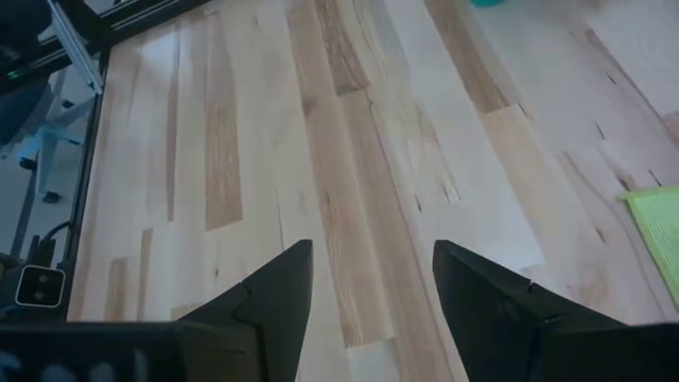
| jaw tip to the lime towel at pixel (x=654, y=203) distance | 27.7 cm |
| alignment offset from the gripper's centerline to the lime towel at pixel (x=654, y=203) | 23.0 cm to the right, then 4.3 cm down |
